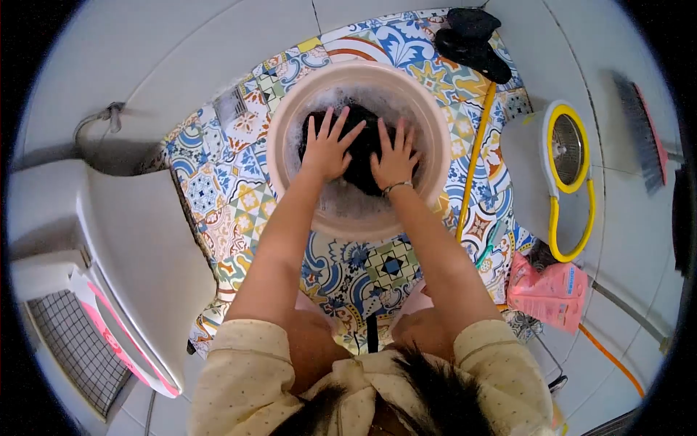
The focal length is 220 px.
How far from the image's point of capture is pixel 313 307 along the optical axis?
666 mm

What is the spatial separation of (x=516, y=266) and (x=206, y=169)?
1.098 m

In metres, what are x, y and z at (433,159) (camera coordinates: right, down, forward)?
(0.192, -0.136, 0.469)

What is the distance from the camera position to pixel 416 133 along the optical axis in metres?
0.481

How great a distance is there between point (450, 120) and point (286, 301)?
0.604 metres

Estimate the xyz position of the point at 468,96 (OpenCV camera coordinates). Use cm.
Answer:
(35.7, -36.5, 52.0)

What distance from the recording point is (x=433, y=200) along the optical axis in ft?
1.545

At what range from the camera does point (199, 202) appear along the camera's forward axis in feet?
2.010

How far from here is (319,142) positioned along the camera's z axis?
45.0 centimetres

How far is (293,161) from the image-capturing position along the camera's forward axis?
49.0 cm

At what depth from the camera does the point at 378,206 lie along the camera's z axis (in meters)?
0.523

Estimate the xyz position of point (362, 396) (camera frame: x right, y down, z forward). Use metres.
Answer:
(0.015, 0.191, 0.186)

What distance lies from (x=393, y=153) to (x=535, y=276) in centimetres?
67.4

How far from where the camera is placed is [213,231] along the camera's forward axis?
64.1 cm

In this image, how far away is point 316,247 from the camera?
648 mm

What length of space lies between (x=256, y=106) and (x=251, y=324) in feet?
1.885

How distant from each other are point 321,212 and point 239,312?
0.337m

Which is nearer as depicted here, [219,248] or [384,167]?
[384,167]

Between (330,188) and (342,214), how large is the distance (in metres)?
0.070
